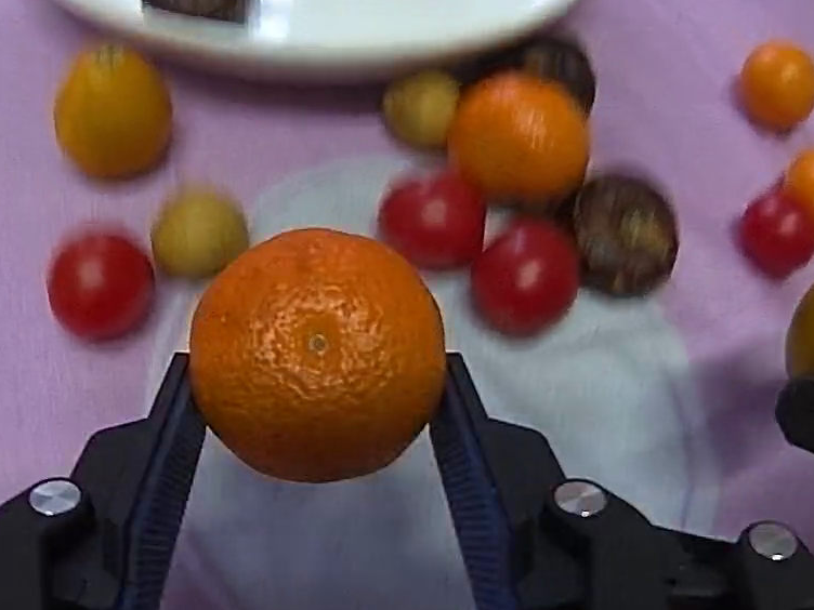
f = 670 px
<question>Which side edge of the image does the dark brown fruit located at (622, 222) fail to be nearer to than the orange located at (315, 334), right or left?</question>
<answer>left</answer>
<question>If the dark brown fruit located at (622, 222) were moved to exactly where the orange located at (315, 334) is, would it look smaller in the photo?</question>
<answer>no</answer>
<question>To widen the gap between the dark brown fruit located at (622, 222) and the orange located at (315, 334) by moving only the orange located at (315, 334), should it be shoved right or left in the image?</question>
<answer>left</answer>
